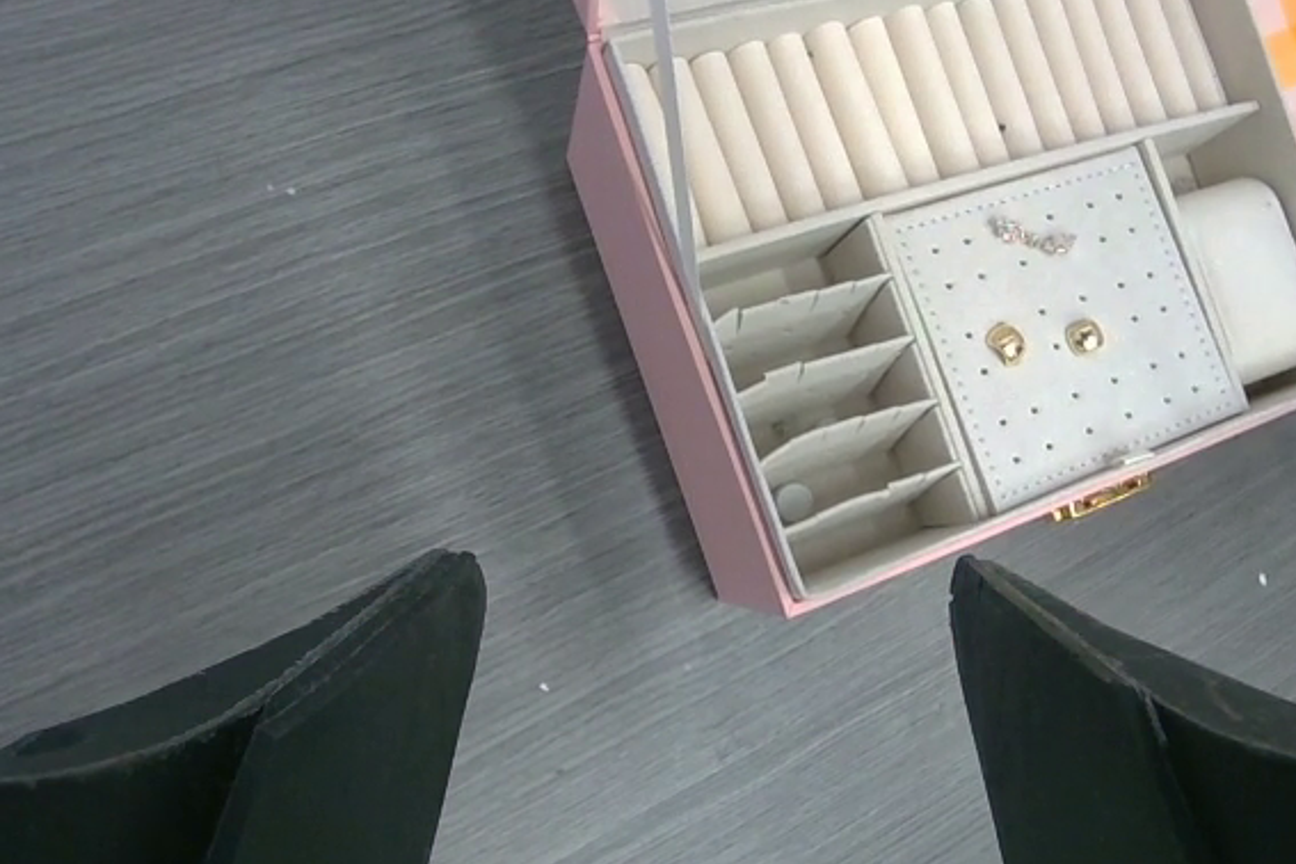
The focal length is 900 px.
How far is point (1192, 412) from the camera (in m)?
0.290
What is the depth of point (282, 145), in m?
0.299
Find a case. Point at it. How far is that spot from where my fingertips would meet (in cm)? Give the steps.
Where the fingertips would meet: at (713, 572), depth ≈ 14.9 cm
Case: at (910, 161), depth ≈ 28.4 cm
Forward = object depth − fingertip depth = 28.4 − 14.9 = 13.5 cm
Right of the fingertips ≈ 6.0 cm
Down from the fingertips ≈ -11.4 cm
Straight-line distance = √(forward² + right² + down²) = √(13.5² + 6.0² + (-11.4)²) = 18.7 cm
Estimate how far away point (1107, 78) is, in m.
0.307
